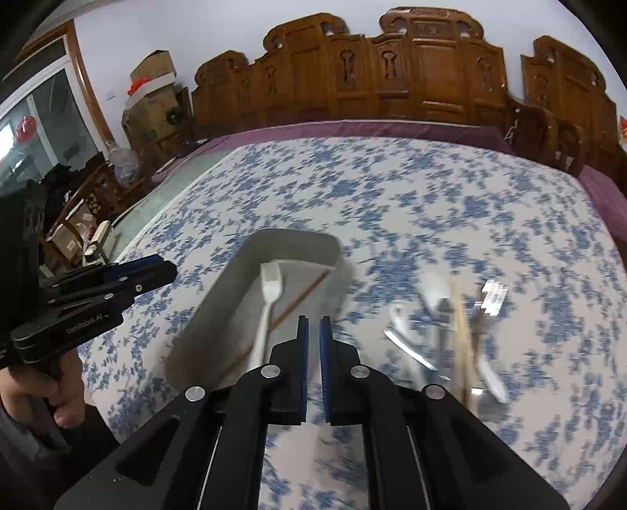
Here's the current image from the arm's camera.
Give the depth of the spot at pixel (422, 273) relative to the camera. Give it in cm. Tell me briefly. Looks like 25.8 cm.
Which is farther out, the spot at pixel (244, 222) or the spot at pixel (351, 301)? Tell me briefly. It would be the spot at pixel (244, 222).
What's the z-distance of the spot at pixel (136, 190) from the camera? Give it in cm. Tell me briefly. About 139.7 cm from the camera.
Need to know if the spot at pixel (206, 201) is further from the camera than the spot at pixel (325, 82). no
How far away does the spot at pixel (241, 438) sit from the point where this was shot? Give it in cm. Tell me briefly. 5.0 cm.
